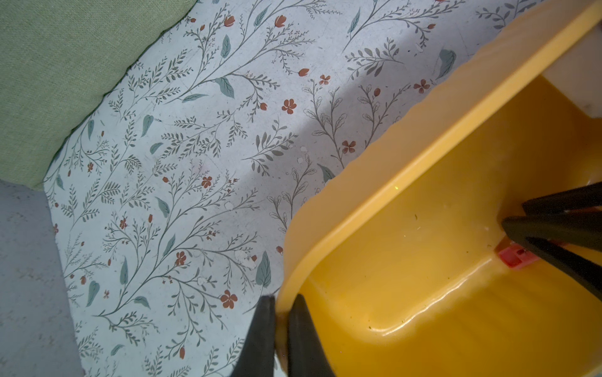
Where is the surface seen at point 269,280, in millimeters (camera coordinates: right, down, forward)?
(-18, 92, 222)

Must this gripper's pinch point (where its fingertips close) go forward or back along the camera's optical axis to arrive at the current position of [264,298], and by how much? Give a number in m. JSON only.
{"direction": "back", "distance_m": 0.017}

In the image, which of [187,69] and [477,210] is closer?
[477,210]

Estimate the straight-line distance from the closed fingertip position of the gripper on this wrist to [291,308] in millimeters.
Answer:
19

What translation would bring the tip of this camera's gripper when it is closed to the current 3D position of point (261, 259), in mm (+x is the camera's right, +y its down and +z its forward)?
(-27, 24, 133)

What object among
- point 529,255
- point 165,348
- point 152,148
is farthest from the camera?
point 152,148

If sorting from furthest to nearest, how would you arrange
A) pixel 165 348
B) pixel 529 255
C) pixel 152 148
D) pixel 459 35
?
1. pixel 152 148
2. pixel 165 348
3. pixel 459 35
4. pixel 529 255

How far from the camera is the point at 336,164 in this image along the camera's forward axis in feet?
0.711

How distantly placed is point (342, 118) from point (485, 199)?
13.4cm

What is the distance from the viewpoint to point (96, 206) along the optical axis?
0.314 metres

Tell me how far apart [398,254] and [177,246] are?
0.244 m

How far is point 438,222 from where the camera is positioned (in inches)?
6.08

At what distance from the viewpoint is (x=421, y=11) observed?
212mm

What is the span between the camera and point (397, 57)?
214 mm

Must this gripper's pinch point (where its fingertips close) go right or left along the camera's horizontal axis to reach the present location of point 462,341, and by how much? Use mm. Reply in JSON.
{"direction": "right", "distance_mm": 123}

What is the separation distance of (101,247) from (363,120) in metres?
0.381

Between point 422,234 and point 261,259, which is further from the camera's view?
point 261,259

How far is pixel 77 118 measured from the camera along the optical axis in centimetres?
32.7

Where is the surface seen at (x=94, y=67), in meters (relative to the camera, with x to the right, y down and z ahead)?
(-0.263, -0.153, 0.288)

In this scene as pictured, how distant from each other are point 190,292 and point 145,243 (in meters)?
0.090

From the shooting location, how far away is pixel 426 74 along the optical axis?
0.203 m

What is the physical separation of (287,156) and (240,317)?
171mm

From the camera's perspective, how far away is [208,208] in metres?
0.258

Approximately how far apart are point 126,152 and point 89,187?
0.269 feet

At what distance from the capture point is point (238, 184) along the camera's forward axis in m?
0.249

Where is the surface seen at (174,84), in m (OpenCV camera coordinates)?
(-0.162, -0.139, 0.305)

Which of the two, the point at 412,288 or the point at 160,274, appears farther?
the point at 160,274
